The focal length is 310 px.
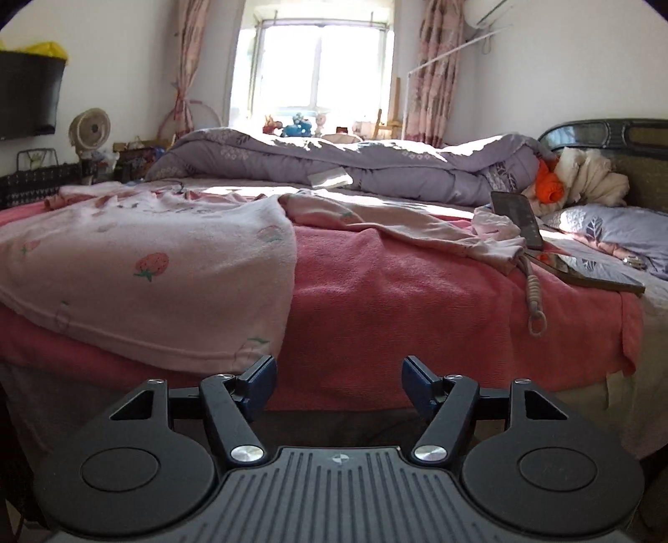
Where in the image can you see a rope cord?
(534,297)

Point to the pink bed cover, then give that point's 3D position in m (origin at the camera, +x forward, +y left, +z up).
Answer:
(396, 293), at (0.217, -0.040, -0.004)

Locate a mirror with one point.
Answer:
[584,272]

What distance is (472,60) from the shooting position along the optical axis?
211.0 centimetres

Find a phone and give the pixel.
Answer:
(517, 217)

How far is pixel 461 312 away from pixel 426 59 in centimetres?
274.9

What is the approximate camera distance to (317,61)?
2793mm

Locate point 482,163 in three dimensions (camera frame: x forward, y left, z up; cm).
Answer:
(109.7, -57.2, 50.3)

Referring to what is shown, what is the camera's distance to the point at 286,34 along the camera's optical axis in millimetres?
2650

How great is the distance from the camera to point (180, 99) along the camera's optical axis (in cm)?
220.8

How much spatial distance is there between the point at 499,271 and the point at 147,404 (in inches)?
11.24

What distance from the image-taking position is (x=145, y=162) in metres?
1.913

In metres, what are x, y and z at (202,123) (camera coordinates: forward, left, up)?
(2.405, 1.274, 1.522)

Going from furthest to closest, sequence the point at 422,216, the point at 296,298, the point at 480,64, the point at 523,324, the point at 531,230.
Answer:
the point at 480,64 > the point at 531,230 > the point at 422,216 > the point at 523,324 > the point at 296,298

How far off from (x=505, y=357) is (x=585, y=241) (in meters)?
0.774

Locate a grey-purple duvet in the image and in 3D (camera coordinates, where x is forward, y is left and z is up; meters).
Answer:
(355, 167), at (1.160, -0.058, 0.471)

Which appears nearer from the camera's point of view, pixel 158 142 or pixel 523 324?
pixel 523 324

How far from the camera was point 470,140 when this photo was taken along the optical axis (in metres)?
2.369

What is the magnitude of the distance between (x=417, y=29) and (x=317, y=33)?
1.238 m

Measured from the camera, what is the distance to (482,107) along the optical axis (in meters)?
2.132

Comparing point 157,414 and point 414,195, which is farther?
point 414,195

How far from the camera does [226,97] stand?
233.8 centimetres
